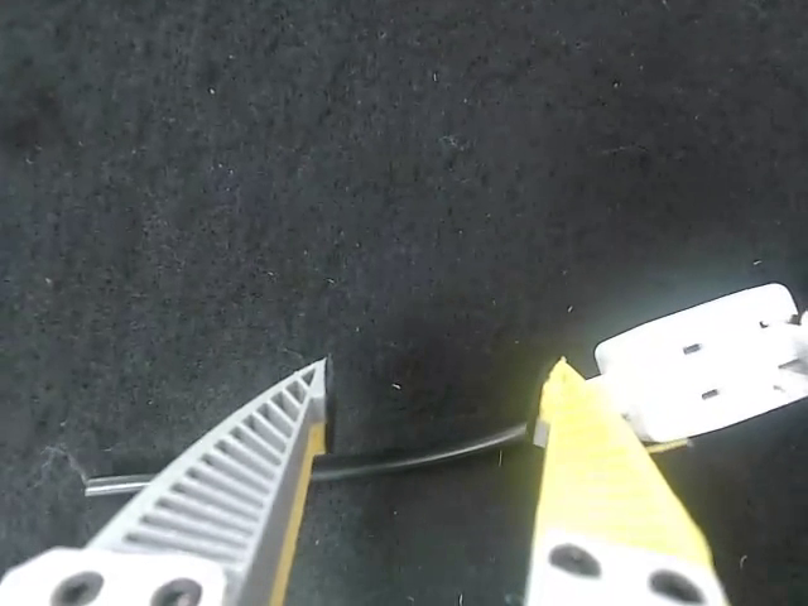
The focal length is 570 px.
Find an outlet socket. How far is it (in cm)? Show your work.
Position in the image: (702, 368)
Edge pixels: (690, 309), (729, 425)
Size in pixels = √((729 − 690)² + (425 − 309)²) = 122 px
True size ≈ 2.9 cm
Depth = focal length × true size ÷ size in pixels = 570 × 2.9 ÷ 122 = 13.5 cm
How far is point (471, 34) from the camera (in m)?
0.163
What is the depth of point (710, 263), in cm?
16.0
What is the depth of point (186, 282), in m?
0.151
